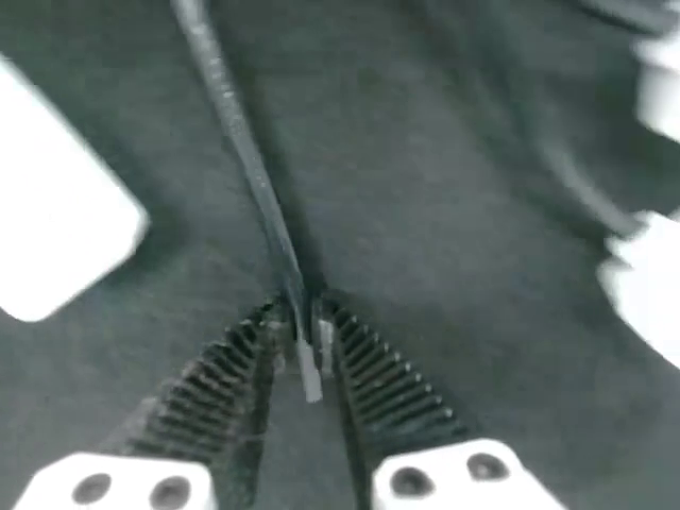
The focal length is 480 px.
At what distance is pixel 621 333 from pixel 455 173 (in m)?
0.066

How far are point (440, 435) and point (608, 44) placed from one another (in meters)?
0.084

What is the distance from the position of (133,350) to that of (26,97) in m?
0.070

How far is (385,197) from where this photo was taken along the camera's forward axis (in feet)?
0.374

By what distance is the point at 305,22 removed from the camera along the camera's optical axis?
0.318 feet

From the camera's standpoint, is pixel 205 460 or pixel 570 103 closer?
pixel 205 460

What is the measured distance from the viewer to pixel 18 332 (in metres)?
0.134

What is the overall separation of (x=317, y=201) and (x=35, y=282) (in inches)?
2.94

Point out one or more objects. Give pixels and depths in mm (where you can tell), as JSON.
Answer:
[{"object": "white block", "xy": [53, 234], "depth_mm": 119}, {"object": "thin black cable", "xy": [238, 149]}]

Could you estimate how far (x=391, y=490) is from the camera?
0.241 ft

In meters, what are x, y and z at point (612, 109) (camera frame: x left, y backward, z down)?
(-0.060, -0.104, -0.030)

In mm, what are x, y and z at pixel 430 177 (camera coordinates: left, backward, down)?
(-22, -111, -16)

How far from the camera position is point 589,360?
0.134m

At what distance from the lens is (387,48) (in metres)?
0.099

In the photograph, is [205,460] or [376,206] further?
[376,206]

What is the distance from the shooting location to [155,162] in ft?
0.364

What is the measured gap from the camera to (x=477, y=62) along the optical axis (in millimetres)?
100

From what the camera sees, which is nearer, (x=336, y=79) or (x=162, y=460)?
(x=162, y=460)
